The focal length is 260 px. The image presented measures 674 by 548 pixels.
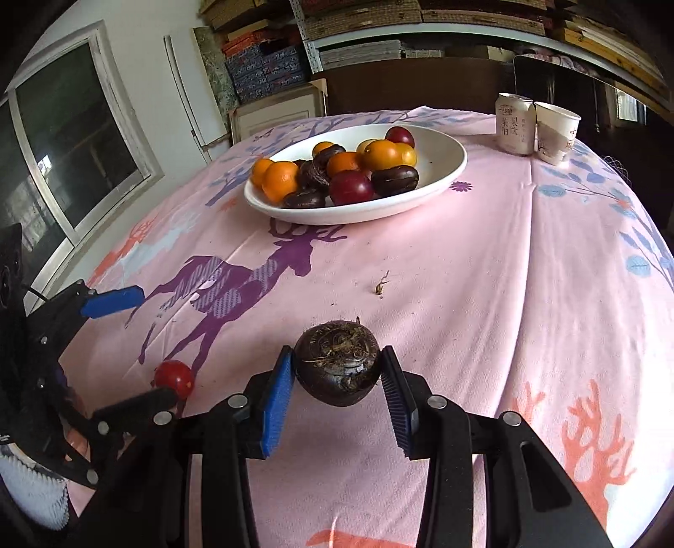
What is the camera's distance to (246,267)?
0.743 ft

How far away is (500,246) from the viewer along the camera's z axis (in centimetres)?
17.3

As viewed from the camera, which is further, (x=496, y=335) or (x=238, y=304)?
(x=238, y=304)

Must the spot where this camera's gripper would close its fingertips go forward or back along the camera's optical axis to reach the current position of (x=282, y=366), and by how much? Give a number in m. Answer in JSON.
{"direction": "back", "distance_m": 0.027}

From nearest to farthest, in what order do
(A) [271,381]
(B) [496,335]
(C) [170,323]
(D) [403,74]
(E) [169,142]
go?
(A) [271,381] → (B) [496,335] → (C) [170,323] → (D) [403,74] → (E) [169,142]

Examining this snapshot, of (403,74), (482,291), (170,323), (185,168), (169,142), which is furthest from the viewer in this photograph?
(185,168)

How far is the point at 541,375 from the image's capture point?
10.4cm

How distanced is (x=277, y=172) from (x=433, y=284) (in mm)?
186

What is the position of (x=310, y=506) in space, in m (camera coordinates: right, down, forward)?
(-0.014, 0.105, 0.092)

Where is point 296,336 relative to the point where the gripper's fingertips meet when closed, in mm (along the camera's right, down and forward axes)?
(-28, -5, 36)

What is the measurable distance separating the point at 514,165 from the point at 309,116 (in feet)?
3.672

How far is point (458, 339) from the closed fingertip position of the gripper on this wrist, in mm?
68

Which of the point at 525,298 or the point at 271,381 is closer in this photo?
the point at 271,381

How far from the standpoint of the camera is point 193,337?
185 mm

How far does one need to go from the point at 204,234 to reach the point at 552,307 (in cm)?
35.9

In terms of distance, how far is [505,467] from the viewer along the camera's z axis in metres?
0.047

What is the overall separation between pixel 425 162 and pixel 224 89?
159.6 cm

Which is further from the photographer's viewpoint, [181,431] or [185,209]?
[185,209]

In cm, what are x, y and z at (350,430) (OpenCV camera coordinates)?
(0.6, 7.2, 11.7)

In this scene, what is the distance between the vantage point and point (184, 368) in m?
0.147

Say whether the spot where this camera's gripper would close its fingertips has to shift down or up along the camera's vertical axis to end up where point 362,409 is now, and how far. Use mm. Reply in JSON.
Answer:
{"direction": "down", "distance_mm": 27}

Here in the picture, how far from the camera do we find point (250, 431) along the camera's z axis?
68mm

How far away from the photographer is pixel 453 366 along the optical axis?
0.413 ft

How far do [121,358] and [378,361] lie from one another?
25.3 centimetres

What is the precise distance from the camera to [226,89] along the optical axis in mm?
1146

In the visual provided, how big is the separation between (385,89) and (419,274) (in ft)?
3.715

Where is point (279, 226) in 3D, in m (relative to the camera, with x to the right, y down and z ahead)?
(-0.061, -0.063, 0.258)
